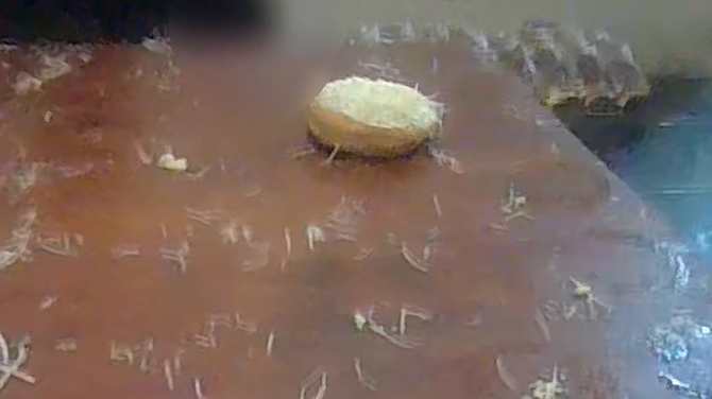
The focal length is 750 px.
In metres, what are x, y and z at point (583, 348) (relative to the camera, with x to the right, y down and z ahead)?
(0.115, 0.075, 0.376)

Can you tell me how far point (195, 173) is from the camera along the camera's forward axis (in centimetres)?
51.1

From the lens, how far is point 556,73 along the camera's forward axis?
7.231 feet

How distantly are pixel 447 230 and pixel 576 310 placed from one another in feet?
0.321

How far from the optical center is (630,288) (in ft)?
1.405

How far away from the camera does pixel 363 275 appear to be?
16.61 inches

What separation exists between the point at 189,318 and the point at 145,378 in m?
0.047

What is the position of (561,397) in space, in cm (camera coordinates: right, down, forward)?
(9.4, 9.1, 34.2)

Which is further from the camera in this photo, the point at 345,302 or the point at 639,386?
the point at 345,302

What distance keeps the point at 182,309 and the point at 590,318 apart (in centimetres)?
21.5

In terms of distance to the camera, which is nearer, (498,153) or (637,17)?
(498,153)

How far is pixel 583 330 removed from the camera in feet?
1.276

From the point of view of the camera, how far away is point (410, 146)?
0.549 metres

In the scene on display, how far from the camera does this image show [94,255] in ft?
1.391

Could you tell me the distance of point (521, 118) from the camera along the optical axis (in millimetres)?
644

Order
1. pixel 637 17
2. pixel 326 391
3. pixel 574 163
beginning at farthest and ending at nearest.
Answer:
pixel 637 17
pixel 574 163
pixel 326 391

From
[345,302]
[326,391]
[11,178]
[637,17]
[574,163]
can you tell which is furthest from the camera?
[637,17]

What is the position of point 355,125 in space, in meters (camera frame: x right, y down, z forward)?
(0.000, -0.053, 0.539)

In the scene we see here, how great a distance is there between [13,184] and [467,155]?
0.320 metres

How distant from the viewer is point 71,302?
0.386 meters

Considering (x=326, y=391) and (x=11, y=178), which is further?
(x=11, y=178)

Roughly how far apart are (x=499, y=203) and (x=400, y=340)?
0.544 ft

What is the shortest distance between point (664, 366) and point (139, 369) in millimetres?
254
